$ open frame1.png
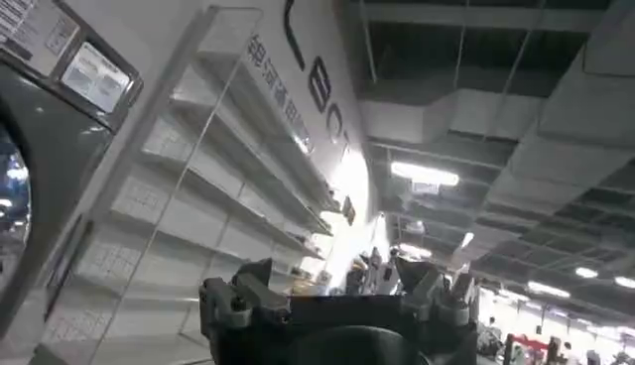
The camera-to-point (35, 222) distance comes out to 22.9 inches.
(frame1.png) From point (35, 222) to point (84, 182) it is 4.3 inches.
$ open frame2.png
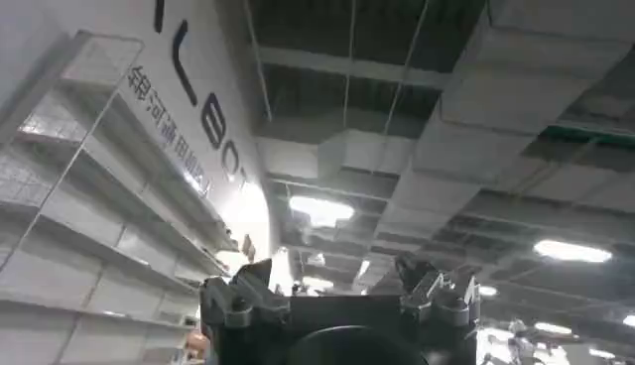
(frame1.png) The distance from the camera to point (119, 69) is 25.2 inches.
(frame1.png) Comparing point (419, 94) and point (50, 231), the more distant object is point (419, 94).
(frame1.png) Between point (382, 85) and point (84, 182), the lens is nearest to point (84, 182).
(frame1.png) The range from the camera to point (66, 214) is 24.6 inches.
